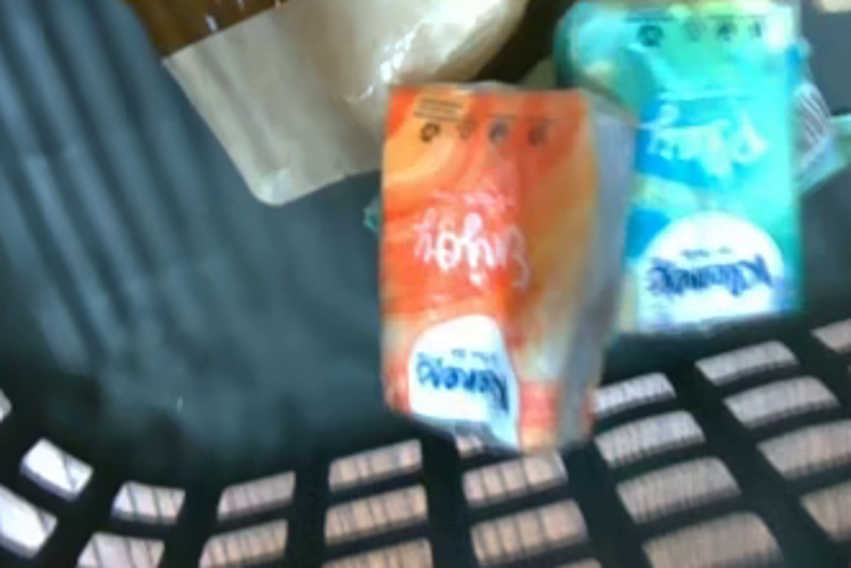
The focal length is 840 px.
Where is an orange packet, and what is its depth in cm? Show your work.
Pixel: (505, 160)
Opposite edges: (496, 442), (510, 90)
Size in pixels = √((510 - 496)² + (442 - 90)²) = 352 px
Actual size ≈ 7.3 cm
Depth = focal length × actual size / size in pixels = 840 × 7.3 / 352 = 17.4 cm
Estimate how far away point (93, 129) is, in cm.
21.7
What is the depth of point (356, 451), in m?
0.241
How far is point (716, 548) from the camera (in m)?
0.176
